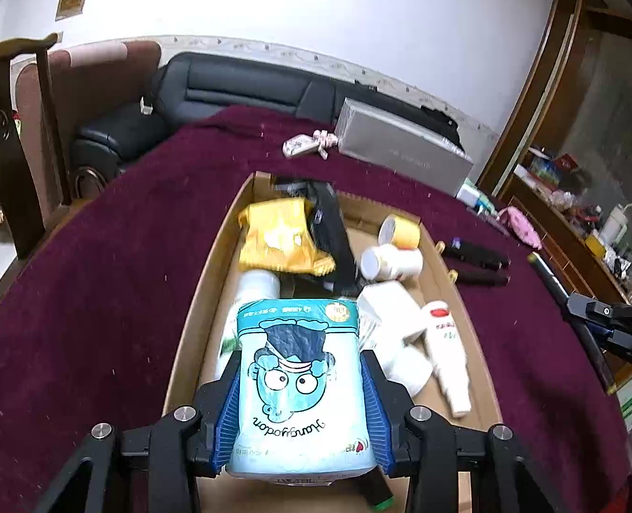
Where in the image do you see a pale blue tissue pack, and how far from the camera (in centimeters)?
<299, 386>, 9.0 centimeters
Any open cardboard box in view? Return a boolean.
True
